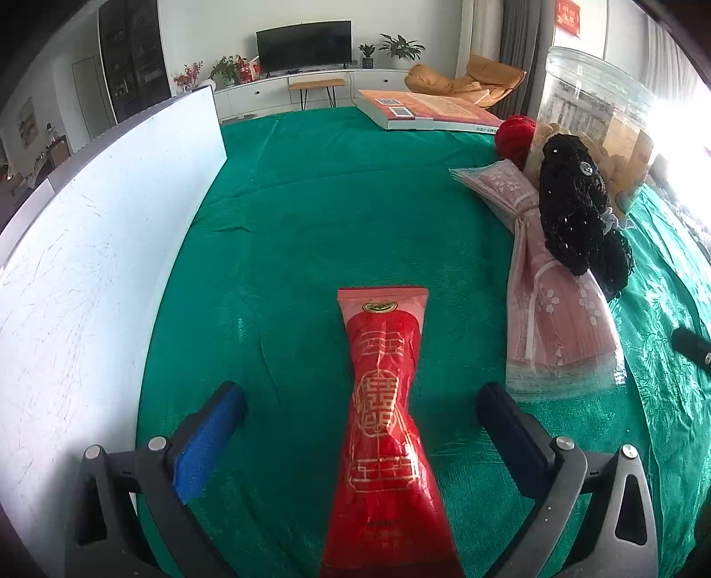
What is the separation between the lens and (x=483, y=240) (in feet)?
0.544

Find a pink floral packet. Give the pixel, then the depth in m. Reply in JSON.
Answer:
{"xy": [561, 320], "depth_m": 0.107}

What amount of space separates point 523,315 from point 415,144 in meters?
0.235

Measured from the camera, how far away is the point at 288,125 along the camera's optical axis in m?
0.312

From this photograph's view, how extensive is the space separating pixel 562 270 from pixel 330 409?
13.4cm

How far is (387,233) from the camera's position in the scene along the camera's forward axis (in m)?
0.167

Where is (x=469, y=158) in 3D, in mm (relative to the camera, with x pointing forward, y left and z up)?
(250, -120, 161)

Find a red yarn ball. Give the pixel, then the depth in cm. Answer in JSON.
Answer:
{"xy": [515, 135], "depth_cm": 21.1}

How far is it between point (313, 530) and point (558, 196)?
0.610 ft

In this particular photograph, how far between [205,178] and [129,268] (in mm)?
135

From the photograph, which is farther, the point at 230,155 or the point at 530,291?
the point at 230,155

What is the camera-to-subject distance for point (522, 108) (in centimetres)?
160.9

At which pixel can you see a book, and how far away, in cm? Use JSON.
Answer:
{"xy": [426, 111], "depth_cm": 29.5}

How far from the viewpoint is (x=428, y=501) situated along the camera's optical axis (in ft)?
0.202

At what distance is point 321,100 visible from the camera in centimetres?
193.1

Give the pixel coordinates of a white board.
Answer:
[97,266]

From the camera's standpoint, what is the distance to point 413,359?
10.0cm

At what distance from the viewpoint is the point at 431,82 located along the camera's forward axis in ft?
4.584

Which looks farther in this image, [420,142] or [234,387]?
[420,142]

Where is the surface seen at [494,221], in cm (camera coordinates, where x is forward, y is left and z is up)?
(17.9, -10.0, 6.2)

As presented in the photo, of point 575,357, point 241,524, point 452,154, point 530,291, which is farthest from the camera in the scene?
point 452,154
